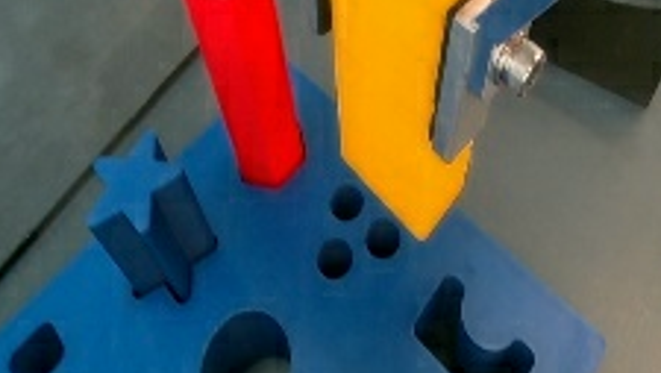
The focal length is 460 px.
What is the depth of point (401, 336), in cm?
22.0
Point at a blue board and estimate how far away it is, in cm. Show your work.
Location: (359, 295)
Opposite edges: (30, 302), (562, 302)
Size in pixels = 562 − 30 = 532 px
True size ≈ 27.1 cm
Distance from the camera = focal length × true size / size in pixels = 460 × 27.1 / 532 = 23.4 cm
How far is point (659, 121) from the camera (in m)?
0.334
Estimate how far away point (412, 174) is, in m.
0.174
